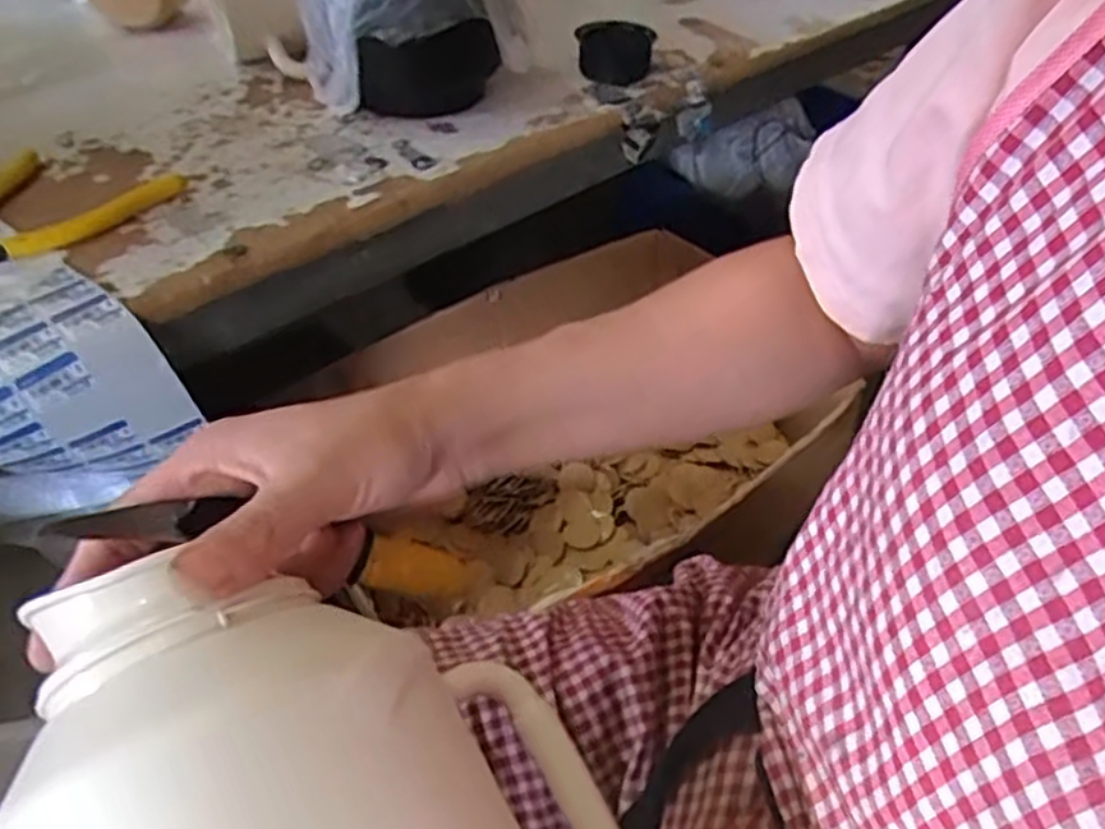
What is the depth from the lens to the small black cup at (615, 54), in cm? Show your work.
Edge pixels: (574, 36), (657, 36)
True span across the line of sight ≈ 7.1 cm
Apparent span = 657 − 574 = 83 px
Focal length ≈ 870 px
Depth = focal length × true span / apparent span = 870 × 7.1 / 83 = 74.4 cm
